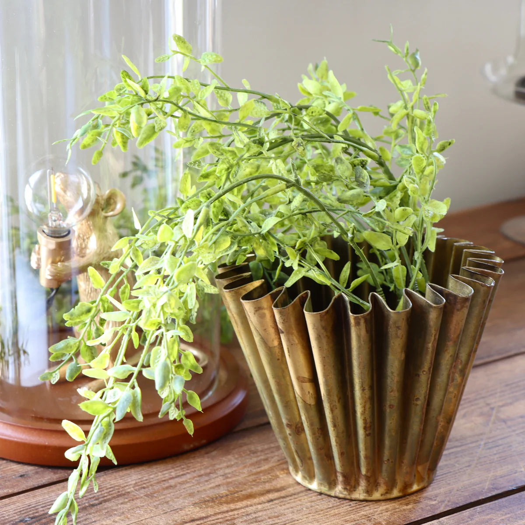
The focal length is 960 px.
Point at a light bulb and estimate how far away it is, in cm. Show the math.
Position in the image: (58, 195)
Edge pixels: (57, 157), (61, 236)
Span in the image = √((61 − 57)² + (236 − 157)²) = 79 px
Physical span ≈ 5.8 cm
Depth = focal length × physical span ÷ span in the image = 960 × 5.8 ÷ 79 = 70.5 cm
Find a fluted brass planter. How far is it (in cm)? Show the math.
Position in the image: (364, 370)
Edge pixels: (269, 418), (502, 271)
Span in the image = √((502 − 269)² + (418 − 271)²) = 275 px
Physical span ≈ 18.1 cm
Depth = focal length × physical span ÷ span in the image = 960 × 18.1 ÷ 275 = 63.2 cm
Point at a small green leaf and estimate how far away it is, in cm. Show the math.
Position in the image: (136, 404)
Edge pixels: (136, 386), (137, 420)
Span in the image = √((137 − 136)² + (420 − 386)²) = 34 px
Physical span ≈ 2.0 cm
Depth = focal length × physical span ÷ span in the image = 960 × 2.0 ÷ 34 = 56.5 cm
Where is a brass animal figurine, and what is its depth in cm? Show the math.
Position in the image: (85, 243)
Edge pixels: (60, 379), (98, 187)
Span in the image = √((98 − 60)² + (379 − 187)²) = 196 px
Physical span ≈ 14.6 cm
Depth = focal length × physical span ÷ span in the image = 960 × 14.6 ÷ 196 = 71.5 cm
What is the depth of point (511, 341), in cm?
90.7
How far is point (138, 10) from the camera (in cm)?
71.2
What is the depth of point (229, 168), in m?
0.614
